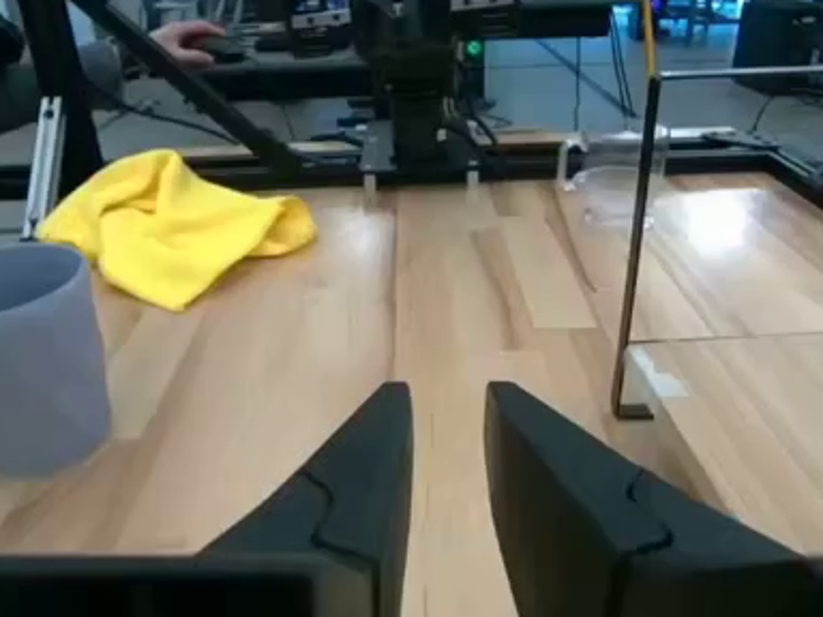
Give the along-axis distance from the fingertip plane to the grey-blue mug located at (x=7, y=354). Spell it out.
Nineteen centimetres

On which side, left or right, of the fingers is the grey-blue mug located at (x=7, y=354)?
Left

